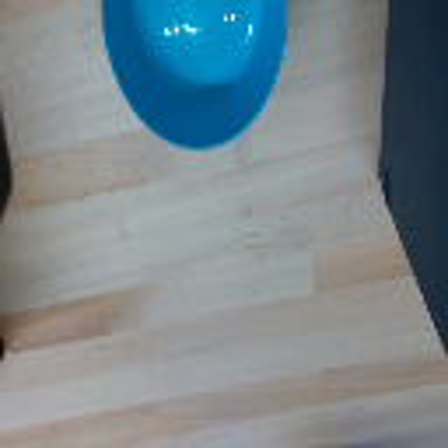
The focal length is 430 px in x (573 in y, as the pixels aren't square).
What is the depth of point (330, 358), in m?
0.43
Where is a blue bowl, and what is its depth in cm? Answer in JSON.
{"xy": [194, 61], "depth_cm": 33.3}
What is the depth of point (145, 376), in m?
0.43
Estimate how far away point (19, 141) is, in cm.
35.3
